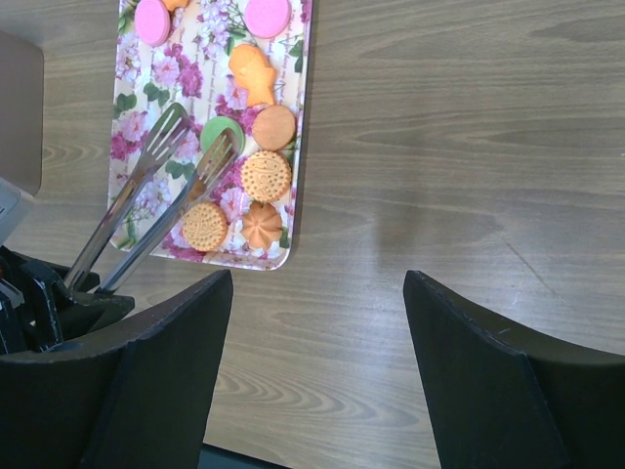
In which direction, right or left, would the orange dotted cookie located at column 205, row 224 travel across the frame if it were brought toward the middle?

right

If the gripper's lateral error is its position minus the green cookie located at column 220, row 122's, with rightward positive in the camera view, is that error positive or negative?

positive

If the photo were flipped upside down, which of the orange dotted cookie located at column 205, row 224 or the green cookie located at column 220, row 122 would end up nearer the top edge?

the orange dotted cookie

